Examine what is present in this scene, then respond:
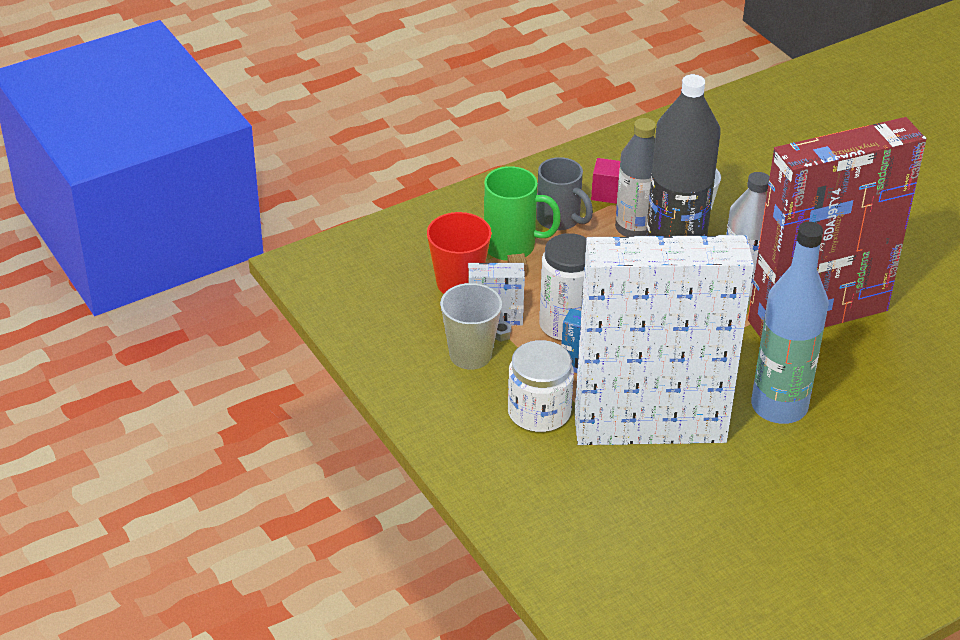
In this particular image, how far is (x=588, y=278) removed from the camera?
2.141m

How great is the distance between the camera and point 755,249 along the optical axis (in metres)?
2.459

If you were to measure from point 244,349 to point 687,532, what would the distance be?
1505 mm

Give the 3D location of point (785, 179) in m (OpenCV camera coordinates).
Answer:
(0.392, -0.180, 2.290)

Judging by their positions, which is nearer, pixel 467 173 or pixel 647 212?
pixel 647 212

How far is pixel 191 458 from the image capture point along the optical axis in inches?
129.97

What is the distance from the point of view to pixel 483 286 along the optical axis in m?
2.407

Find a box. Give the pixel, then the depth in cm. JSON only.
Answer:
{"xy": [660, 338], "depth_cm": 219.7}

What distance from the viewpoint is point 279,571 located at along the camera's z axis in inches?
122.30

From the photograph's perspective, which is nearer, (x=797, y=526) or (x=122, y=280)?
(x=797, y=526)

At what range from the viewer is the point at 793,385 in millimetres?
2308

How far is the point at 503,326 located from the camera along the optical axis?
2476mm

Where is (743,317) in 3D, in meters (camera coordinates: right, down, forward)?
(0.322, -0.003, 2.178)

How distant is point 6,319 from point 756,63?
1.859 metres

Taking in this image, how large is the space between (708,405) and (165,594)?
1.201 metres

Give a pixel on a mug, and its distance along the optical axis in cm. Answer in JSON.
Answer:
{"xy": [514, 211], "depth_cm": 253.0}

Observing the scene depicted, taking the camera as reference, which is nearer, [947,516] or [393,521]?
[947,516]

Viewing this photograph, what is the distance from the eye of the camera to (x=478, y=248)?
8.089ft

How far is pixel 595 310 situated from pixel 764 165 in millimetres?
713
